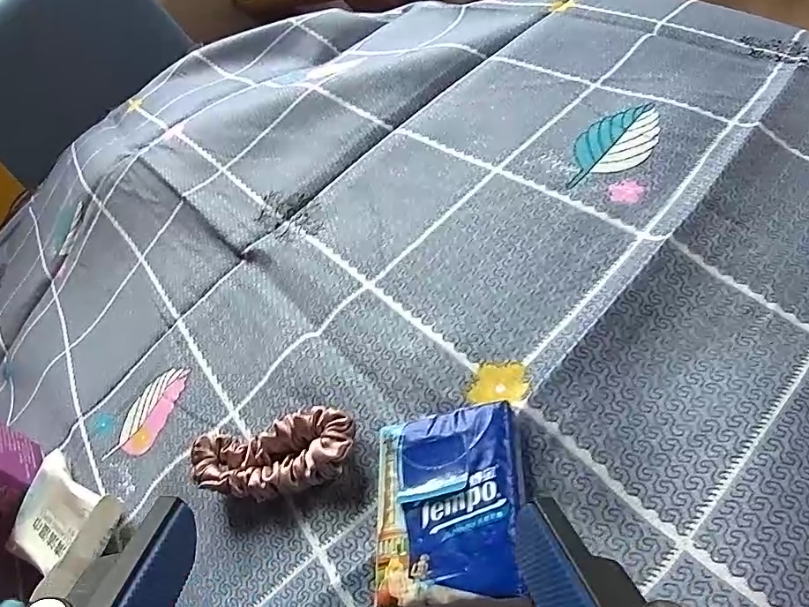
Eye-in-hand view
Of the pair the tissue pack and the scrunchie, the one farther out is the scrunchie.
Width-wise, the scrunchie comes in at 0.031 m.
